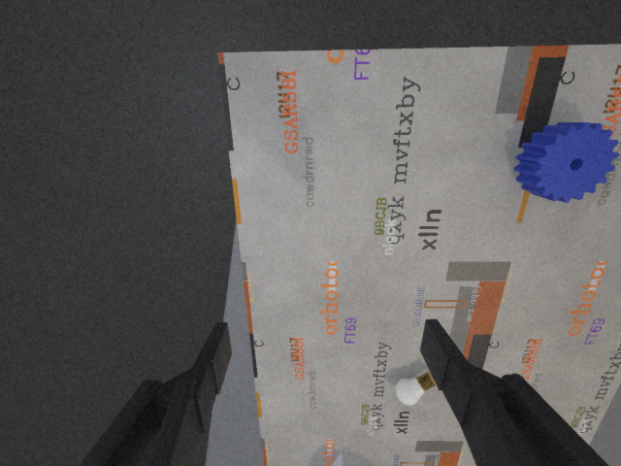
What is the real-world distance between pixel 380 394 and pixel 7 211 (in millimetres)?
1652

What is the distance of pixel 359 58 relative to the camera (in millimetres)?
193

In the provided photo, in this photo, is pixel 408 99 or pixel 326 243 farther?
pixel 326 243

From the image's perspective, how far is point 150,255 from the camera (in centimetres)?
126.7

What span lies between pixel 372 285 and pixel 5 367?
2219mm

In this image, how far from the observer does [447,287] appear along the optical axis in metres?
0.255

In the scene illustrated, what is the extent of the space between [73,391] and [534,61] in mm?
2252

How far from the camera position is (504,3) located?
91.3cm

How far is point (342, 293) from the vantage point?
0.260m

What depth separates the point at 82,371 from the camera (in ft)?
5.003

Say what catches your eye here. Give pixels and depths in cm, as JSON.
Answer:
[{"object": "gear", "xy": [567, 160], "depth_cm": 19.2}, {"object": "bulb", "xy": [413, 387], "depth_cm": 27.6}]

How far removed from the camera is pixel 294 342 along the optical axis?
281 millimetres

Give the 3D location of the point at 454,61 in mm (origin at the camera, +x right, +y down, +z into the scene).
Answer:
(97, -116, 193)

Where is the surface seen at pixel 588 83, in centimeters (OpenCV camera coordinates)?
(19.1, -10.2, 19.5)

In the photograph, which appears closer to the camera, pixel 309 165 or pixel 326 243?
pixel 309 165

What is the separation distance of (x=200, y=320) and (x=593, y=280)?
1435mm

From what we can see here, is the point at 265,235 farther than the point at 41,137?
No

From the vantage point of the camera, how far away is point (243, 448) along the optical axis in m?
0.340
